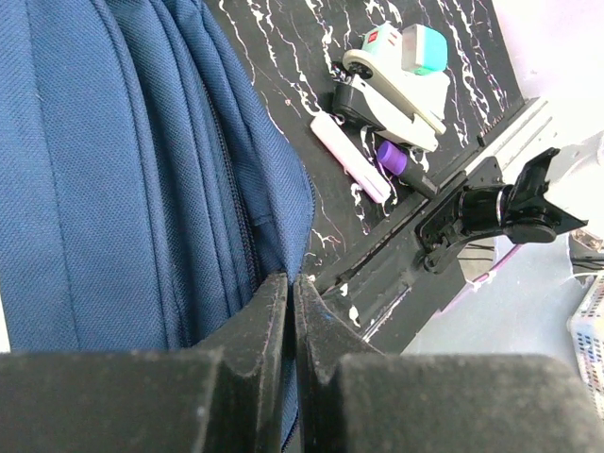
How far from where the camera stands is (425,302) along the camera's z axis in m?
0.504

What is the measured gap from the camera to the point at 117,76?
5.95 inches

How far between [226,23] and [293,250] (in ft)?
0.954

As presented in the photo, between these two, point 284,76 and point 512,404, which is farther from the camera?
point 284,76

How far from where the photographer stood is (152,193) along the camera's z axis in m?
0.152

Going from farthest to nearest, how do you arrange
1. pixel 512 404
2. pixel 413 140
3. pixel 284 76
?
1. pixel 413 140
2. pixel 284 76
3. pixel 512 404

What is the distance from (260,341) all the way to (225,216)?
0.277ft

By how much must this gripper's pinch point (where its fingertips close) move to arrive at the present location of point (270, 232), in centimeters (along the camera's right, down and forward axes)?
(-0.7, -1.7, 0.4)

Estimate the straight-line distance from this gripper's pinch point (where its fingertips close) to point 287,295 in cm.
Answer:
2.1

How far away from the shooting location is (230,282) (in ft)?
0.507

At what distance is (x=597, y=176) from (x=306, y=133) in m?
0.263

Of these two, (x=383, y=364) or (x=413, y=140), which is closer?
(x=383, y=364)

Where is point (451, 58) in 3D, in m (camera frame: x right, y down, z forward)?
(0.198, -0.221, 0.541)

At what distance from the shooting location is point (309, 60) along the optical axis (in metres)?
0.407

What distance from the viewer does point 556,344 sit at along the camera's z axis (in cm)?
70.3

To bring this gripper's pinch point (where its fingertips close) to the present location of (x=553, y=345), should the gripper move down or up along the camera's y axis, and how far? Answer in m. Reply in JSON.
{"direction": "down", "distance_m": 0.186}

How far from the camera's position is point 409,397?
1.23 inches

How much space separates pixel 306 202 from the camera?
153 mm

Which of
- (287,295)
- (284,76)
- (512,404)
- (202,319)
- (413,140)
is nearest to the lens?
(512,404)

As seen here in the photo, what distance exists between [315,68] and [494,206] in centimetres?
26.2

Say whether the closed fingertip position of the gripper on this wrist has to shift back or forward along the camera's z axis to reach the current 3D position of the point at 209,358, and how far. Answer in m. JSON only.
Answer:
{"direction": "back", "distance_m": 0.112}

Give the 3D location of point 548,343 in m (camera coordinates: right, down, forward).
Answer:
(0.416, 0.198, 0.686)

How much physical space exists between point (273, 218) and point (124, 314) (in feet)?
0.215

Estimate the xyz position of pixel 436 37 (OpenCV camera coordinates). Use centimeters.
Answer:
(14.3, -20.1, 43.5)

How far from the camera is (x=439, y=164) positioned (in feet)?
1.719

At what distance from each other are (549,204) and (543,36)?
0.351 metres

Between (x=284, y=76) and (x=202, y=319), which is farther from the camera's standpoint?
(x=284, y=76)
